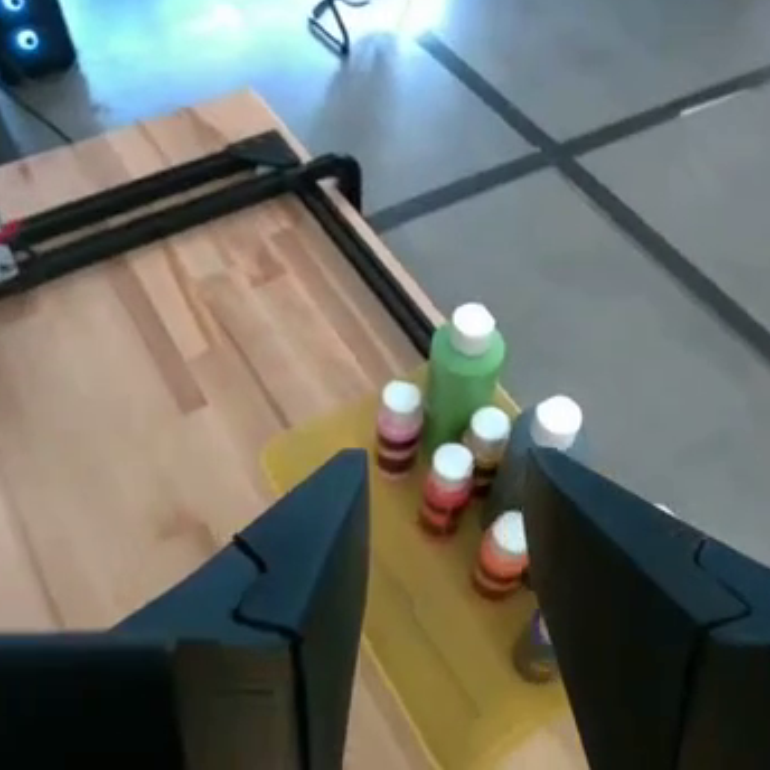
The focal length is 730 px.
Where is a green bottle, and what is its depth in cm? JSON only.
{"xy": [468, 343], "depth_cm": 47.4}
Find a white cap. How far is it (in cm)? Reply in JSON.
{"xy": [558, 410], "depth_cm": 43.3}
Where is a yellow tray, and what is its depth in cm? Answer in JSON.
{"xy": [437, 634], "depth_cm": 51.3}
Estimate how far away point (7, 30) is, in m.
2.06
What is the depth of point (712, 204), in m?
2.06
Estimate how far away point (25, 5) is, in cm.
205.2
